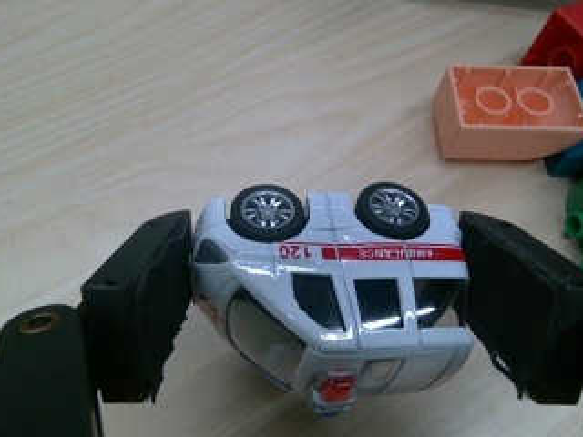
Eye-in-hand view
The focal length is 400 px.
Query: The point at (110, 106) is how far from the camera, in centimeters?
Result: 17.9 cm.
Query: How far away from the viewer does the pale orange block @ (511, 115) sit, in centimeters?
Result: 15.0 cm.
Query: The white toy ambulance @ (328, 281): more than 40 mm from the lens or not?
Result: Yep.
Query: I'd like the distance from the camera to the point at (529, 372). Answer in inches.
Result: 2.8 in.
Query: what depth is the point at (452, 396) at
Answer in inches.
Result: 4.9 in.
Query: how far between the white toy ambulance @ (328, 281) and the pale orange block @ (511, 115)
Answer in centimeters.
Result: 11.7 cm.
